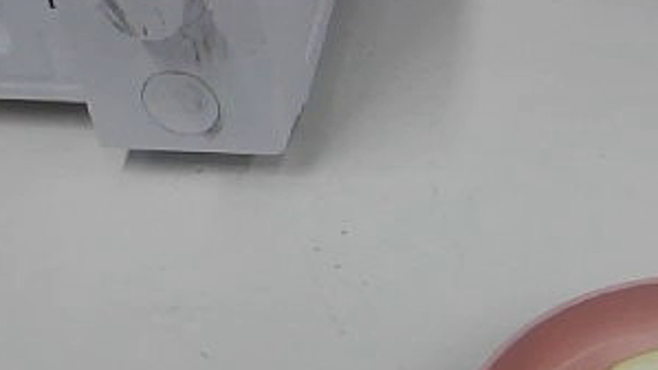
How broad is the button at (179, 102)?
around 3.6 centimeters
